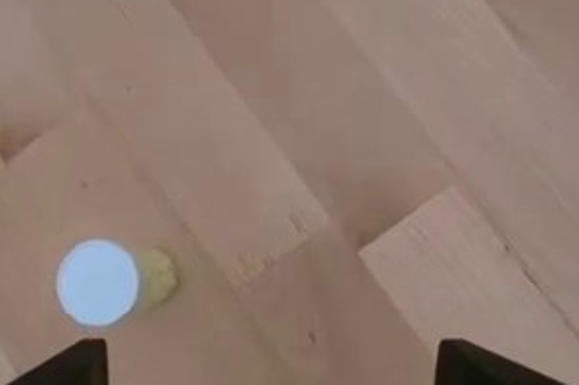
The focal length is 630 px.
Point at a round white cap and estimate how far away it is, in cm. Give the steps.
Position in the image: (99, 272)
Edge pixels: (68, 252), (128, 312)
Size in the image = sqrt((128 - 68)^2 + (312 - 252)^2) = 85 px
True size: about 2.6 cm
Distance = focal length * true size / size in the image = 630 * 2.6 / 85 = 19.3 cm
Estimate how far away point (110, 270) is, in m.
0.190
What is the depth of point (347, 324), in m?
0.237
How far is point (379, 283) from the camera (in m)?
0.235
